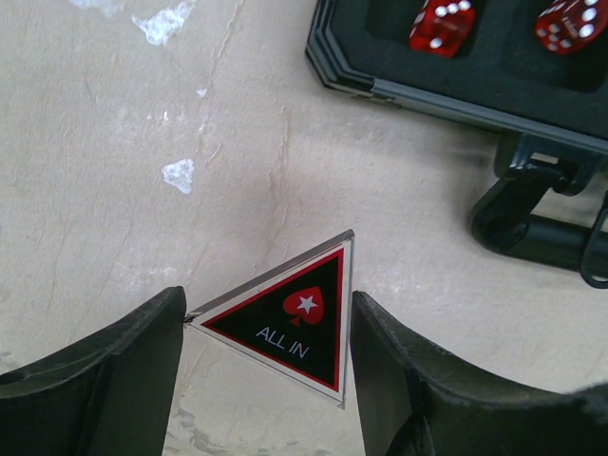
Between the surface at (446,316) and the surface at (371,422), the one more in the foreground is the surface at (371,422).
The surface at (127,190) appears at a camera distance of 0.206 m.
Measured from the camera, the surface at (195,427) sits behind the surface at (484,32) by 0.093 m.
The surface at (138,300) has a depth from the camera of 0.221 m.
The photo places the surface at (229,275) at a depth of 0.220 m.
The surface at (446,316) and the surface at (371,422) are 0.141 m apart.
